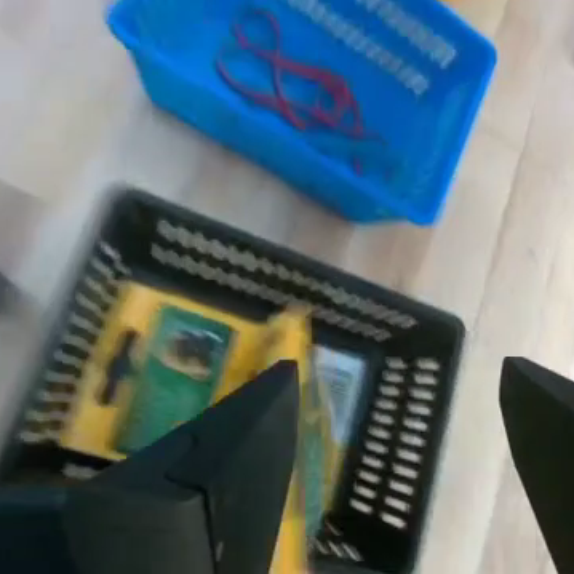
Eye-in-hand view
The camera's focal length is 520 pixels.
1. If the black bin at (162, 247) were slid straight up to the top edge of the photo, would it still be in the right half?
no
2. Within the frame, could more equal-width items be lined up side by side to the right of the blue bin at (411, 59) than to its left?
no
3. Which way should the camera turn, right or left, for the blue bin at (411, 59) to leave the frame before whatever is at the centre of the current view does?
left
